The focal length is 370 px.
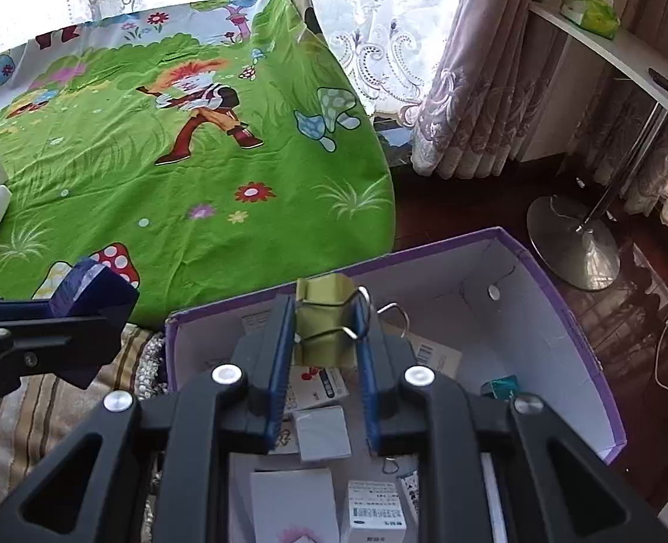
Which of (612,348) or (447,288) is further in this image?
(612,348)

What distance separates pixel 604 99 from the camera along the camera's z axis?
3.333ft

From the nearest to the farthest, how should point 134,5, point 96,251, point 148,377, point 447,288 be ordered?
point 148,377 → point 96,251 → point 447,288 → point 134,5

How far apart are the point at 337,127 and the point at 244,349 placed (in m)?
0.305

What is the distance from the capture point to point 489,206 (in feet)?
3.805

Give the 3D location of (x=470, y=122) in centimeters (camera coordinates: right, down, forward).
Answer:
(38.9, -40.6, 91.2)

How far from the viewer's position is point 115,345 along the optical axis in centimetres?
11.5

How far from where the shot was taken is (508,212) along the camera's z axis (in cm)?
115.4

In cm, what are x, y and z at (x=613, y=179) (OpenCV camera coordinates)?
(86.5, -23.7, 85.2)

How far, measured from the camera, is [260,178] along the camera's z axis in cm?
33.4

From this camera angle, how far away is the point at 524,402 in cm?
7.1

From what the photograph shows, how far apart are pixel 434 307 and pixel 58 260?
380mm

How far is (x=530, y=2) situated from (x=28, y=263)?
1047 millimetres

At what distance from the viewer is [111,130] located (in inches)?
14.44

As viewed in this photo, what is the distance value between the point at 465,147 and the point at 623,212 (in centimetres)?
86.5

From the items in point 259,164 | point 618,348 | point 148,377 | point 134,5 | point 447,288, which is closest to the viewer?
point 148,377

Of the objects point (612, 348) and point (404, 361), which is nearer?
point (404, 361)

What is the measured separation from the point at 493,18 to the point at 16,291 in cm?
98.1

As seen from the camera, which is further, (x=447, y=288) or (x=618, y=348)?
(x=618, y=348)

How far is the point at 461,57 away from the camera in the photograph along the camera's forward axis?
76.0 centimetres

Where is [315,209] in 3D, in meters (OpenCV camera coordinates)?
(-0.016, -0.054, 0.315)

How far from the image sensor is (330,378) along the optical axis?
304 millimetres

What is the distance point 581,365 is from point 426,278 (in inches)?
6.70
